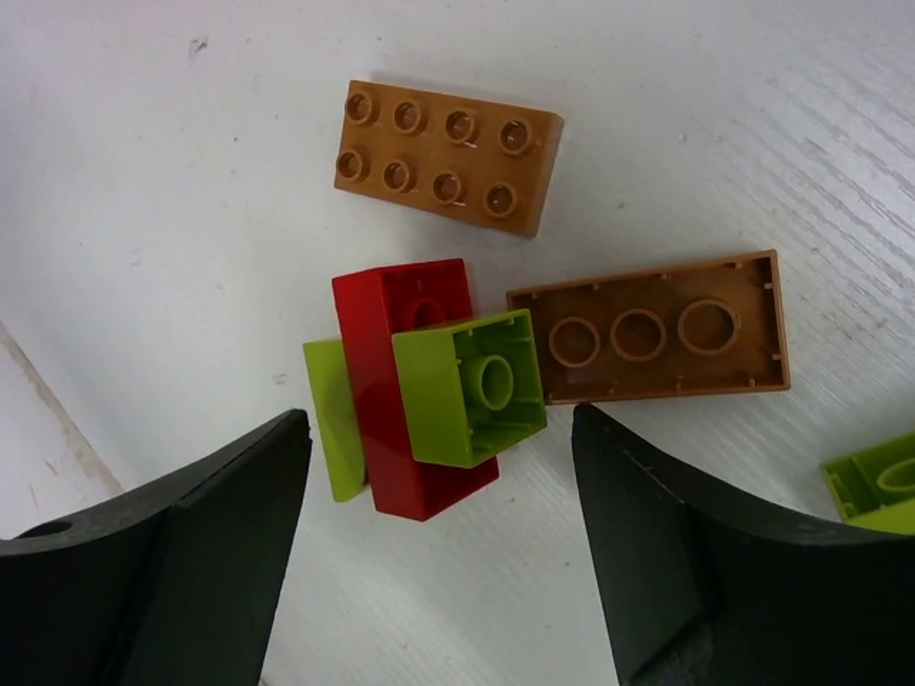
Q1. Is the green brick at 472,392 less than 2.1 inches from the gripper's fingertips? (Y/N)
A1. Y

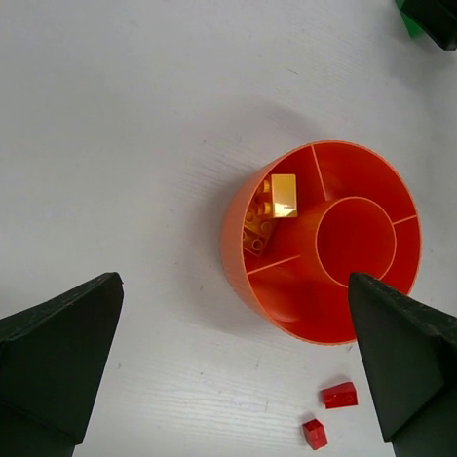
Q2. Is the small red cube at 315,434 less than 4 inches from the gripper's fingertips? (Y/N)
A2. N

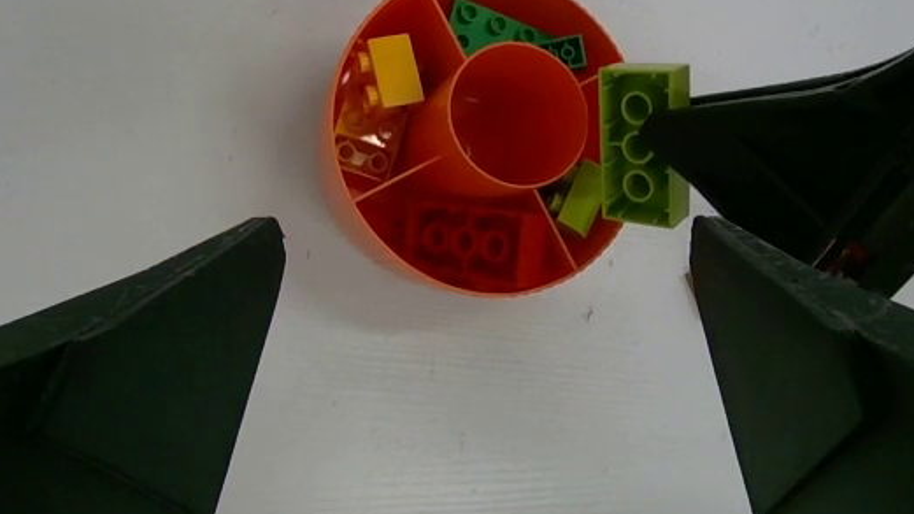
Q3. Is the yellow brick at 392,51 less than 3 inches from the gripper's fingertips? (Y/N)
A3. N

